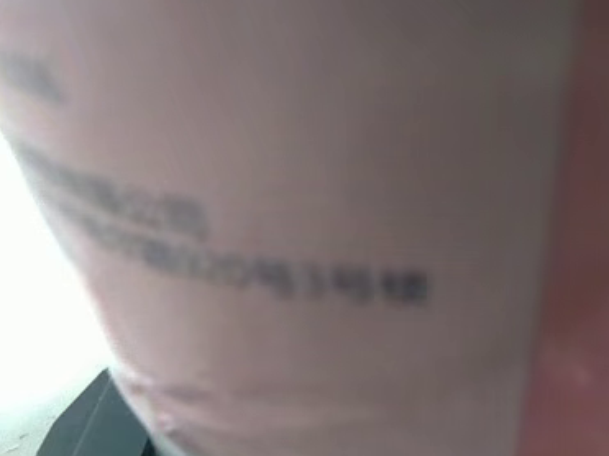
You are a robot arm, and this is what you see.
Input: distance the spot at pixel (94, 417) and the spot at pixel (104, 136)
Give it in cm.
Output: Approx. 3.2 centimetres.
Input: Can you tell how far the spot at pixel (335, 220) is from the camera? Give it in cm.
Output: Approx. 4.4 centimetres.
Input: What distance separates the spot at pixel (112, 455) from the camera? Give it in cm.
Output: Approx. 6.3 centimetres.
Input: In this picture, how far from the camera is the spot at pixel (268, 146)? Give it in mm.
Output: Approx. 43 millimetres.
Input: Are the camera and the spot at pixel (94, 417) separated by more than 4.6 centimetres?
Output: Yes.
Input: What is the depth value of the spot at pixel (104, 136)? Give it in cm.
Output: Approx. 4.9 centimetres.
